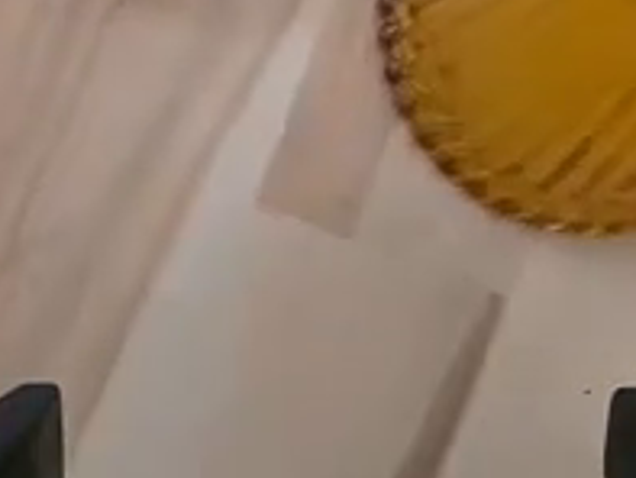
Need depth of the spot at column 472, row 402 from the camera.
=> Approximately 0.184 meters
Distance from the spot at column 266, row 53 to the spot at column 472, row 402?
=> Approximately 0.071 meters
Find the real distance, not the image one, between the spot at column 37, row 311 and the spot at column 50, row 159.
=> Approximately 0.027 meters
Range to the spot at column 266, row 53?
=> Approximately 0.182 meters
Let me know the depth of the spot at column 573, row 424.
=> Approximately 0.185 meters
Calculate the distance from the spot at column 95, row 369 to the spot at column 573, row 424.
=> Approximately 0.084 meters
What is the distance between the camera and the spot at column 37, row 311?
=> Approximately 0.180 meters
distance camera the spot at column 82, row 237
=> Approximately 0.180 meters
